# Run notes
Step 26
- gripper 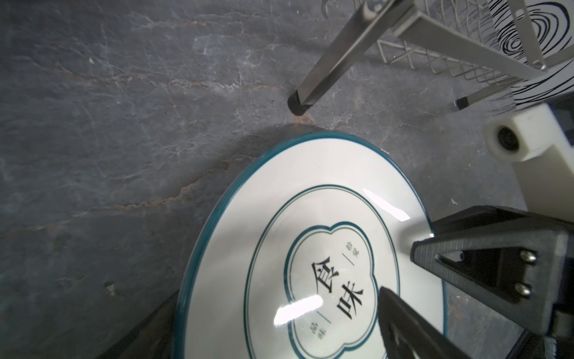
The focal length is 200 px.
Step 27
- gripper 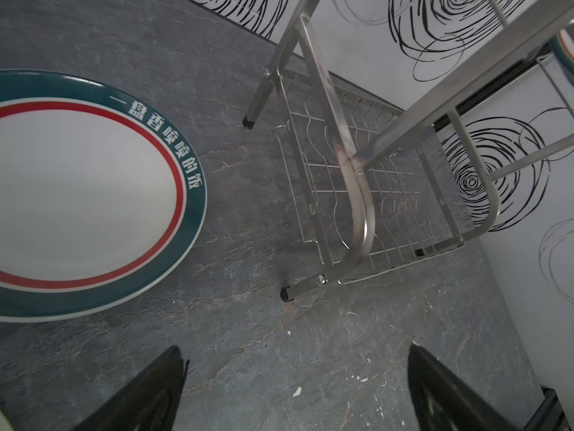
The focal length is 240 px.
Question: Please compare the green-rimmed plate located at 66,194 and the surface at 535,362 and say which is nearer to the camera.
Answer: the green-rimmed plate located at 66,194

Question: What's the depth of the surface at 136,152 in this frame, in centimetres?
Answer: about 25.2 cm

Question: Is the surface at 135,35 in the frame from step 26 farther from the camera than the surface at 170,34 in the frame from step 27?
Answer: nope

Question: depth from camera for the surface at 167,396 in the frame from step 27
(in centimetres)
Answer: about 8.2 cm

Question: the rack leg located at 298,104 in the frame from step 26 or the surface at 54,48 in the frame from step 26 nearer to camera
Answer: the surface at 54,48 in the frame from step 26

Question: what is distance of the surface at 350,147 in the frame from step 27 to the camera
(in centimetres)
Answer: about 18.8 cm

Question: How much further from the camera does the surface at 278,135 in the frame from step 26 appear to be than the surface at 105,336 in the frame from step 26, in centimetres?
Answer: about 5.8 cm

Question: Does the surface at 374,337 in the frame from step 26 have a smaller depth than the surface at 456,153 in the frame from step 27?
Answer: yep

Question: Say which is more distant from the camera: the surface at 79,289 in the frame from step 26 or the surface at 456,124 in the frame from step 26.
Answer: the surface at 456,124 in the frame from step 26

